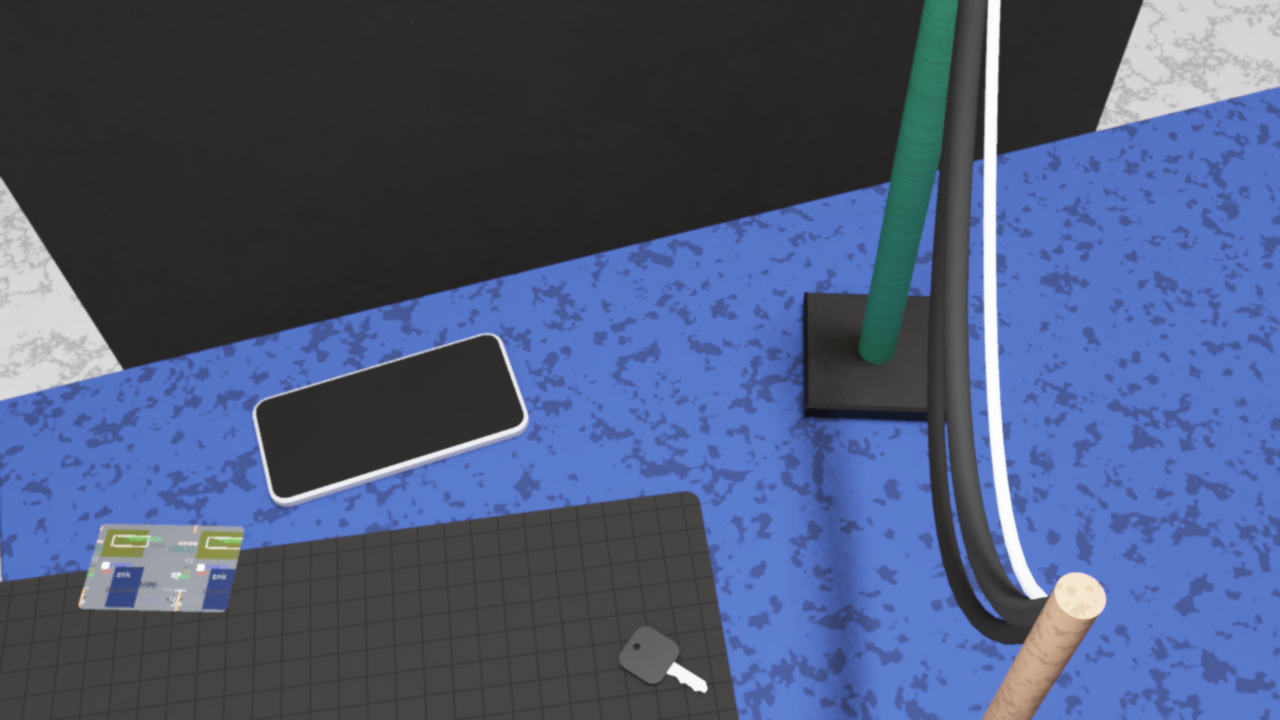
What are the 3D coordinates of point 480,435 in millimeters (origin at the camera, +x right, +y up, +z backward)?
(-97, -46, -815)

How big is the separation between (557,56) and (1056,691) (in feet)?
2.034

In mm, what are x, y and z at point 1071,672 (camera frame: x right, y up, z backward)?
(235, -170, -730)

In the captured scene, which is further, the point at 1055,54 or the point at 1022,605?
the point at 1055,54

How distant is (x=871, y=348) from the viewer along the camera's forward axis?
2.677 feet

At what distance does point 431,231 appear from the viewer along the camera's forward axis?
1.200 metres

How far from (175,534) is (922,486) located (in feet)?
1.452

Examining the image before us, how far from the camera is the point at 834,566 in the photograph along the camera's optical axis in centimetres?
76.9

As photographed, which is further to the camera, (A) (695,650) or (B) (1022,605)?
(A) (695,650)

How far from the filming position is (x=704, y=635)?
74.7 cm

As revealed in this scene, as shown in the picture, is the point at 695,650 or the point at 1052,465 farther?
the point at 1052,465

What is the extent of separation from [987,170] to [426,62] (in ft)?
2.093

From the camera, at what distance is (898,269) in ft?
2.453

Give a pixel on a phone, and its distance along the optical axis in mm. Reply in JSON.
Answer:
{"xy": [388, 419], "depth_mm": 823}

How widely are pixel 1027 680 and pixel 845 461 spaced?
411 millimetres

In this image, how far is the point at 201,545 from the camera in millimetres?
786

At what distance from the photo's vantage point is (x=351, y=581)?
0.771 metres

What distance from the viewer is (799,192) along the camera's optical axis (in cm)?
130.6
